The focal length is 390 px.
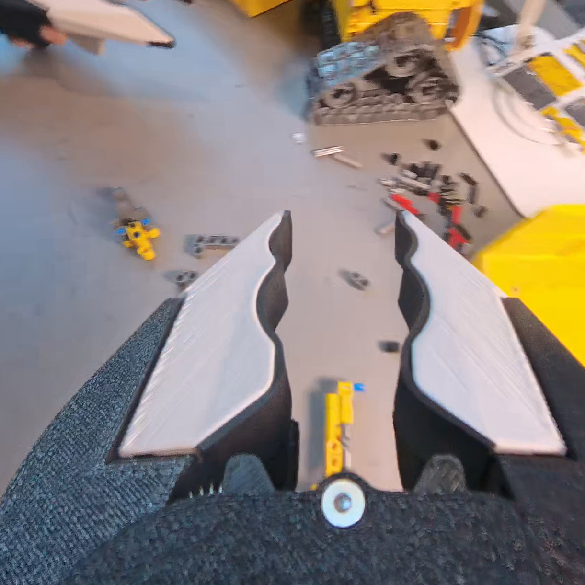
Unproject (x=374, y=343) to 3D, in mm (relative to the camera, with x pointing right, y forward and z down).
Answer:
(59, 266, 34)

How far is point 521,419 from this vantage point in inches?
2.50

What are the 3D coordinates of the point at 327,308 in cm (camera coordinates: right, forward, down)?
(2.7, 27.4, 1.0)

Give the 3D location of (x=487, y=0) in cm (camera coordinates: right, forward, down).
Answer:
(22.2, 38.0, -33.3)

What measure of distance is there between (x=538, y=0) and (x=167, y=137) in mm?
346

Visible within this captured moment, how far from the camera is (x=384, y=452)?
24.6cm

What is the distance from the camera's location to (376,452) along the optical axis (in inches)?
9.66

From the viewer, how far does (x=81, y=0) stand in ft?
0.76

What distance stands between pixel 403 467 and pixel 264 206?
204 millimetres

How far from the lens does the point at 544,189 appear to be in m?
0.30

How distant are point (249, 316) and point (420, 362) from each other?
3.9 centimetres

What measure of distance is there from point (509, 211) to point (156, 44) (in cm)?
29.0

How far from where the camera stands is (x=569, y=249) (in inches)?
8.62

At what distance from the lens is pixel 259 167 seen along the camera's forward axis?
0.31 metres

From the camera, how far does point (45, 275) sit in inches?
11.09

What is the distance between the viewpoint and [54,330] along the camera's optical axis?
10.64 inches

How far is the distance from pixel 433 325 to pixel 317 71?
0.917ft
